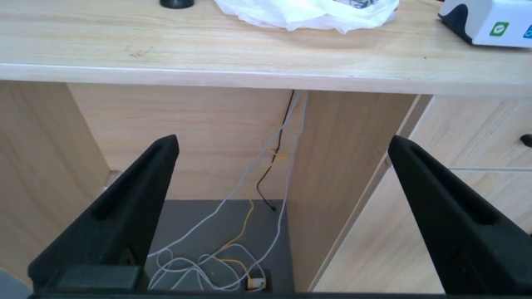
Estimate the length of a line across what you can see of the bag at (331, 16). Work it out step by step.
Real size ≈ 20.9 cm
Edge pixels: (238, 16), (391, 16)
Apparent size = 391 - 238 = 153 px
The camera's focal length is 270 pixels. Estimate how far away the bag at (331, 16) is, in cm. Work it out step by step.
Depth = focal length · real size / apparent size = 270 · 20.9 / 153 = 36.9 cm
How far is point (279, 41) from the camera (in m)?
0.351
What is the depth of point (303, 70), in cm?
31.2
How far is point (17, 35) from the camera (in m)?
0.340
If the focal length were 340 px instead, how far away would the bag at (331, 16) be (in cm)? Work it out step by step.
Depth = focal length · real size / apparent size = 340 · 20.9 / 153 = 46.4 cm
